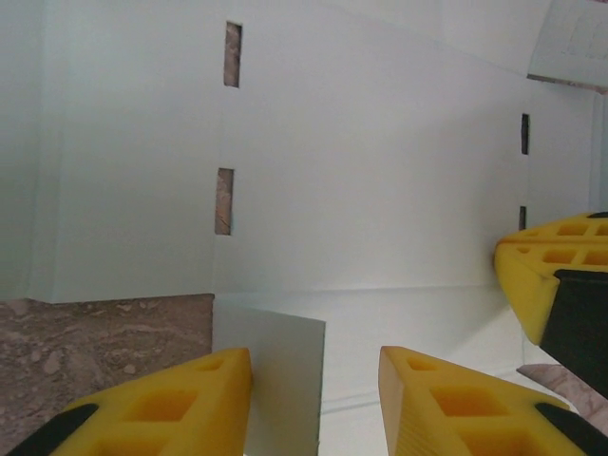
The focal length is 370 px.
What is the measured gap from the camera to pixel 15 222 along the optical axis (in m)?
0.090

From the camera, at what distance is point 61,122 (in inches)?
3.73

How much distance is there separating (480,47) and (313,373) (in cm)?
16.4

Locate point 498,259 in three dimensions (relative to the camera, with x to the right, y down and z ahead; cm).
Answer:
(8.4, 1.4, 16.4)

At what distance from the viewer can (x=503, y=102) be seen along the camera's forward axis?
17.6 cm

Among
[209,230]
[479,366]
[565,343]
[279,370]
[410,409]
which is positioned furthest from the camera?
[479,366]

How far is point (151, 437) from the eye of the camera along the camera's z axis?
58mm

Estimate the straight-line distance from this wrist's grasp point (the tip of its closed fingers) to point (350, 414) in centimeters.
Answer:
5.5

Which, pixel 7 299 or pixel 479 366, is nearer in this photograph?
pixel 7 299

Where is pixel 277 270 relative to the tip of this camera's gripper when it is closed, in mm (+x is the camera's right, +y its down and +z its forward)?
(-11, -21, 30)

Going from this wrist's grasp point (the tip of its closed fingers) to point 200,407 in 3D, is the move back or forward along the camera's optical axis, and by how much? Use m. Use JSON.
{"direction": "back", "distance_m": 0.030}

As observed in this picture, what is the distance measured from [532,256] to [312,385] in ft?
0.370

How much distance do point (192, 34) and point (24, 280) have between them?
81 millimetres

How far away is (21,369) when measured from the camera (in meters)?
0.091

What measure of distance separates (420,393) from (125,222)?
84mm

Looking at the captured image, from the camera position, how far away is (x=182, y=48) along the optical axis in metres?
0.109

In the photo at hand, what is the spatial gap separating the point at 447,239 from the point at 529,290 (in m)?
0.036

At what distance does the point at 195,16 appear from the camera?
11.0cm

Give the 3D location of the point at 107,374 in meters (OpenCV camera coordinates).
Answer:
(-0.054, 0.039, 0.099)

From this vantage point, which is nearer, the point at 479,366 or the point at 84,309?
the point at 84,309

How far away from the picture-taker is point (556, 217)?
0.642 ft

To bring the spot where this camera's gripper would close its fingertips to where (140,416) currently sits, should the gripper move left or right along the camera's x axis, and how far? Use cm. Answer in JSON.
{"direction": "left", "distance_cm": 3.2}

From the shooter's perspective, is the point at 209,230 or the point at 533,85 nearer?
the point at 209,230

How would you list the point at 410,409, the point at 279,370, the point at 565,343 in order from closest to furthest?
1. the point at 410,409
2. the point at 279,370
3. the point at 565,343

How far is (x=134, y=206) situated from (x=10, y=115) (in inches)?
1.38

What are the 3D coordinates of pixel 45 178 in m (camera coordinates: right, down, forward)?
(-0.067, -0.013, 0.093)

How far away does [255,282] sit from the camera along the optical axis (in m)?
0.119
